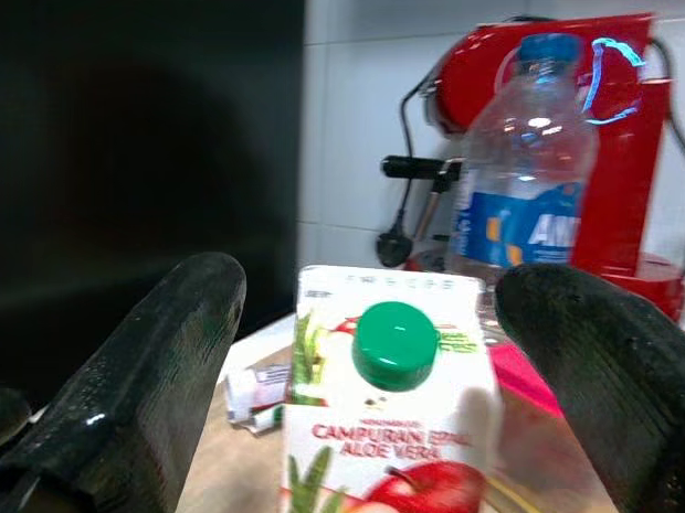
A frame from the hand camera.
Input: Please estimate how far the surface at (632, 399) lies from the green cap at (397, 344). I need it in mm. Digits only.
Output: 80
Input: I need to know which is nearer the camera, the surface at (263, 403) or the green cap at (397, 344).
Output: green cap at (397, 344)
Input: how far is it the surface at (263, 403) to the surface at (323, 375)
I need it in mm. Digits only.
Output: 108
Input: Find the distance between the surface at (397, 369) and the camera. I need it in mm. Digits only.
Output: 135
